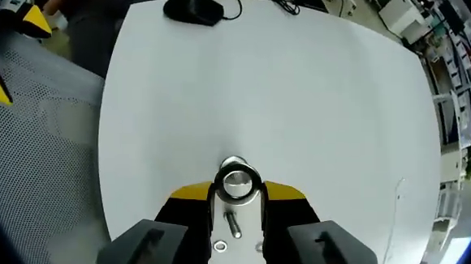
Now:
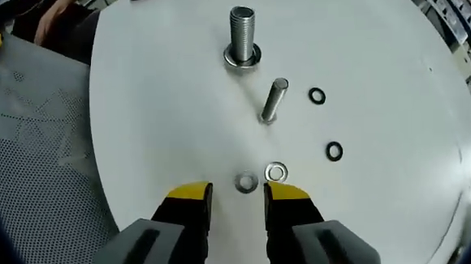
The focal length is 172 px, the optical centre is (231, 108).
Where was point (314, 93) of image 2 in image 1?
hidden
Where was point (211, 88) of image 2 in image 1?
[201, 178]
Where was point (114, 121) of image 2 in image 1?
[121, 163]
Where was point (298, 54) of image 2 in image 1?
[280, 172]
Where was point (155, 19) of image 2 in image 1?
[178, 67]
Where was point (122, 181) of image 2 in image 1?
[120, 207]
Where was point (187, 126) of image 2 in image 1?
hidden
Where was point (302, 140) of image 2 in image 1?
[244, 232]
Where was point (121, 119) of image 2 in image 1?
[127, 165]
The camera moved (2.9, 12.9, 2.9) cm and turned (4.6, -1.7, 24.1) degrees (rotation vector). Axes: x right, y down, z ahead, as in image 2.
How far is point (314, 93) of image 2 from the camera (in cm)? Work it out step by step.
In image 1: hidden, so can't triangulate
Depth by eye ~ 15.7 cm
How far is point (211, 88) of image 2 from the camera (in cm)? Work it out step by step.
In image 1: (201, 178)
Lens distortion: too large to triangulate
Depth by eye ~ 16.4 cm
